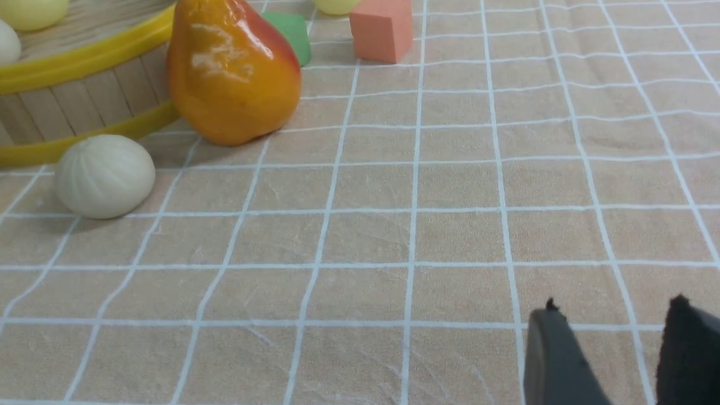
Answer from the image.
Q: Distance from camera: which is greater, point (328,303) or point (399,155)?
A: Point (399,155)
Q: Let me know the depth of point (155,308). A rough figure will do.
A: Around 12 in
Q: Tell me the distance between point (438,266) and point (399,155). A rough figure will do.
A: Around 4 in
Q: Let me know the depth of point (443,255). A rough figure will do.
A: Around 12 in
